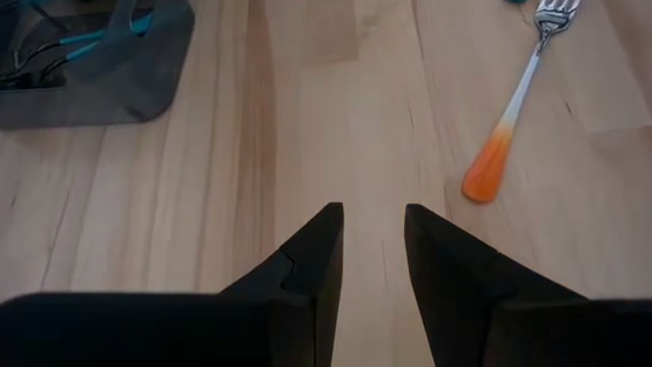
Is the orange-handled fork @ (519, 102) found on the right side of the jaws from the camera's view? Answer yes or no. Yes.
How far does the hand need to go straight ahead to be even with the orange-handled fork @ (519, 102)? Around 0.154 m.
